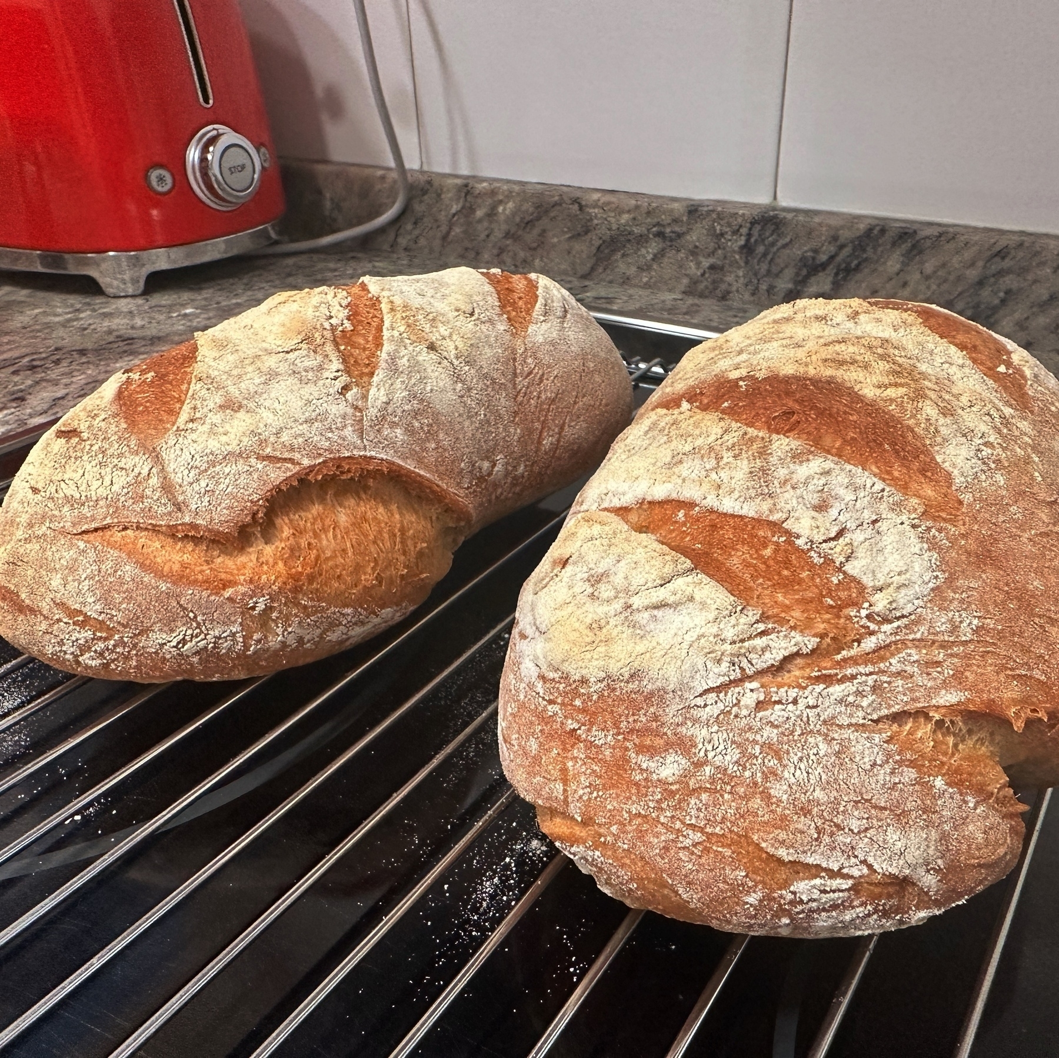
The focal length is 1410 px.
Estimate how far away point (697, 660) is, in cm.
38.4
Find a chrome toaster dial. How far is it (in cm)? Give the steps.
Pixel: (222, 167)
Edge pixels: (206, 127), (239, 204)
Apparent size = √((239 − 206)² + (204 − 127)²) = 84 px
Real size ≈ 4.1 cm
Depth = focal length × real size / apparent size = 1410 × 4.1 / 84 = 68.8 cm
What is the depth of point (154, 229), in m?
0.682
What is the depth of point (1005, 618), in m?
0.386
